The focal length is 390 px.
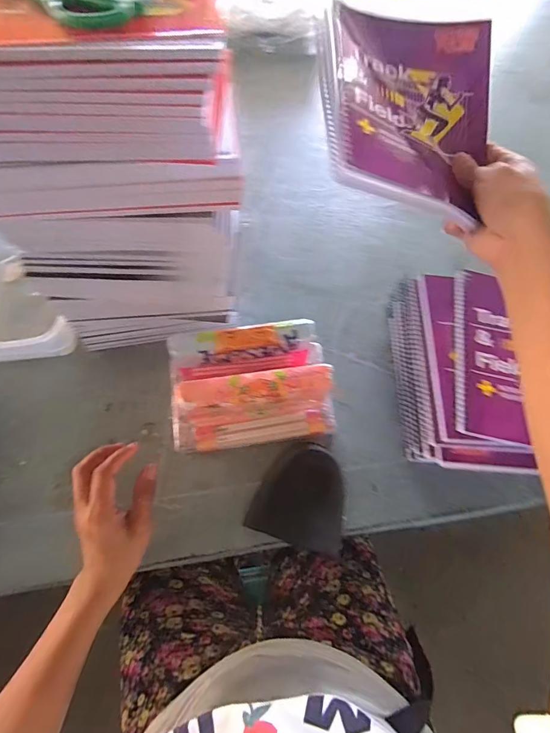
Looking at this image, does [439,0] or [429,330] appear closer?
[429,330]

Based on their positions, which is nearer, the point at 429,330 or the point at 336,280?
the point at 429,330

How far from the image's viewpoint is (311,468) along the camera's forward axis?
16.94 inches

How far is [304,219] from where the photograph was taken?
2.100 feet

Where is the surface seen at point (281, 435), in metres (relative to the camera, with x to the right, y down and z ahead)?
(0.008, 0.080, 0.458)

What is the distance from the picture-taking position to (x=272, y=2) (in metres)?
0.89

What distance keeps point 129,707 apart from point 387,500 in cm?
41.4

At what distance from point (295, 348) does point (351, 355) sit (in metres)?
0.14

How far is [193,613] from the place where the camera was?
21.15 inches

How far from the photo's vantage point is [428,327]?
426 mm

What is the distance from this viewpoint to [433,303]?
44.7 centimetres

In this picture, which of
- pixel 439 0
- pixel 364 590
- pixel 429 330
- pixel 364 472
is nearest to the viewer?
pixel 429 330

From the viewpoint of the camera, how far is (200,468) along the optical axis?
46.6cm

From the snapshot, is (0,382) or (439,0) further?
(439,0)

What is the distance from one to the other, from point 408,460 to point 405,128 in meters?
0.34

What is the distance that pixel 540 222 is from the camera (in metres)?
0.27

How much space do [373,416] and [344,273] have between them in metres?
0.23

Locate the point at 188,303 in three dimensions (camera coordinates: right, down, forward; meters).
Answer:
(-0.117, -0.087, 0.526)

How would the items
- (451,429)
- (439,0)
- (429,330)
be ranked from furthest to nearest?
1. (439,0)
2. (429,330)
3. (451,429)

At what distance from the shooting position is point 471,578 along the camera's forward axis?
668 mm

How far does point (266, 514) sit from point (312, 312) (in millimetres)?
278

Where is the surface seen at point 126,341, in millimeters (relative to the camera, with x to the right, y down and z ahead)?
(-198, -34, 521)

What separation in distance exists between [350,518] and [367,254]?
38.7 cm
